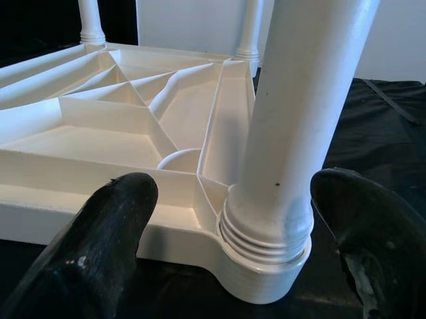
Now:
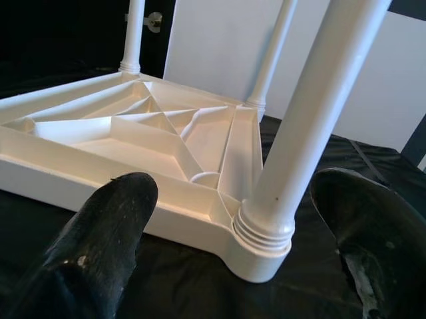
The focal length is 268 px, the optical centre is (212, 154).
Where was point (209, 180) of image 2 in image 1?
[187, 161]
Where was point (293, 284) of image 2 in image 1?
[320, 297]
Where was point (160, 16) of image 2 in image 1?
out of view
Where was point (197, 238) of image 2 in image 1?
[173, 251]
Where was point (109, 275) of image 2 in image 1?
on the gripper
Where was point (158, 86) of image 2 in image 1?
[127, 52]
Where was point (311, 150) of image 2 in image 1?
[328, 91]
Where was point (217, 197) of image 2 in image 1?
[198, 184]
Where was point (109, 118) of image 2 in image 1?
[56, 100]
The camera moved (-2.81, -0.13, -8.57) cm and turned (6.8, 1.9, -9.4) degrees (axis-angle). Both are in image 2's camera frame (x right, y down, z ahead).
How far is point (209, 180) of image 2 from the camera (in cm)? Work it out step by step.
Same point in image 1: (187, 161)
Lens distortion: small
With the camera's turn undone = (187, 161) rotated by (-6.8, -1.9, 9.4) degrees = (174, 188)
Parallax in x = 174 - 209 = -35 px
Pixels from centre = 174 - 212 = -38 px
Depth = (focal length × move right - pixels from centre × move ahead) / parallax = (268 × (-2.81) - (-38) × (-8.57)) / (-35) = (-753.08 - 325.66) / (-35) = -1078.74 / (-35) = 30.8 cm
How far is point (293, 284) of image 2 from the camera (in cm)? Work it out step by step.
Same point in image 1: (320, 297)
Lens distortion: small
With the camera's turn undone = (320, 297) rotated by (-6.8, -1.9, 9.4) degrees = (289, 355)
Parallax in y = 355 - 284 = 71 px
Pixels from centre = 355 - 154 = 201 px
Depth = (focal length × move down - pixels from centre × move ahead) / parallax = (268 × (-0.13) - 201 × (-8.57)) / 71 = (-34.84 - (-1722.57)) / 71 = 1687.73 / 71 = 23.8 cm
